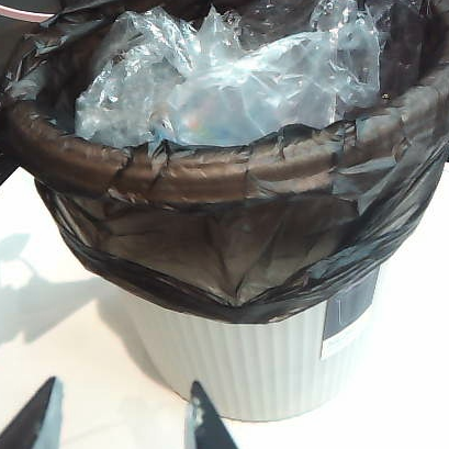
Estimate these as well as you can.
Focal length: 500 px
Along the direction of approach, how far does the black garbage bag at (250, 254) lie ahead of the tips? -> 107 millimetres
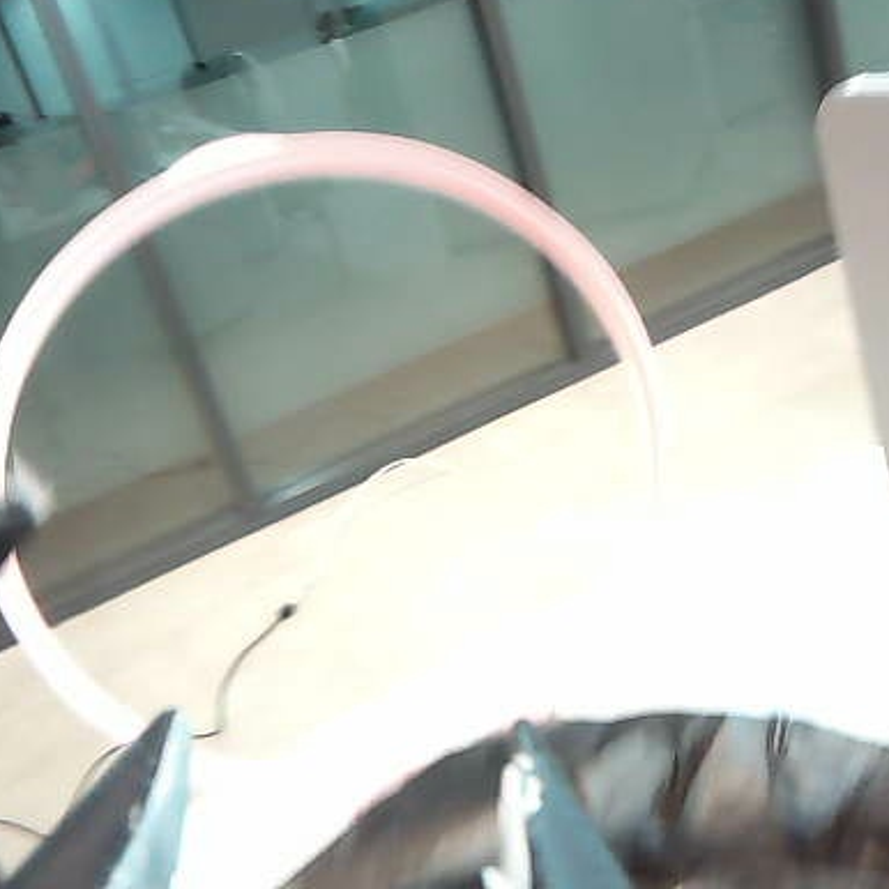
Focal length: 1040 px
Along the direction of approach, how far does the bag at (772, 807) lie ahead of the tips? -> 108 millimetres
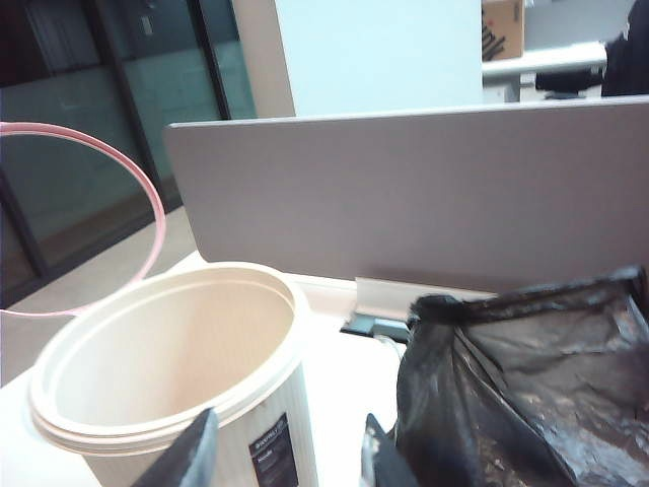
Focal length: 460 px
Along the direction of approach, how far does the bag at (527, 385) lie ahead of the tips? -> 172 millimetres
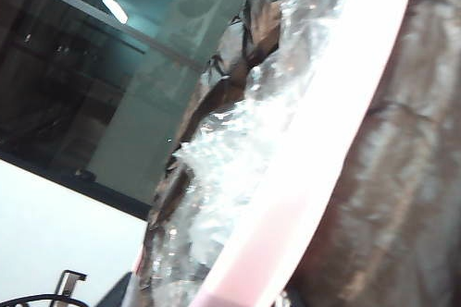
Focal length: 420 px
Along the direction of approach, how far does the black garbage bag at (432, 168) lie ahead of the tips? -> 22 millimetres
